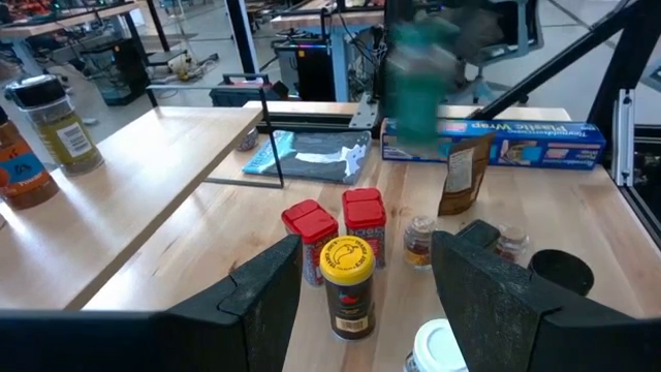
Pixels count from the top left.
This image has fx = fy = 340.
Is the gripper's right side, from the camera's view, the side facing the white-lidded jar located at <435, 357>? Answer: yes
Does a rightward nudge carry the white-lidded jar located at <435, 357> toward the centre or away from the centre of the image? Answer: away from the centre
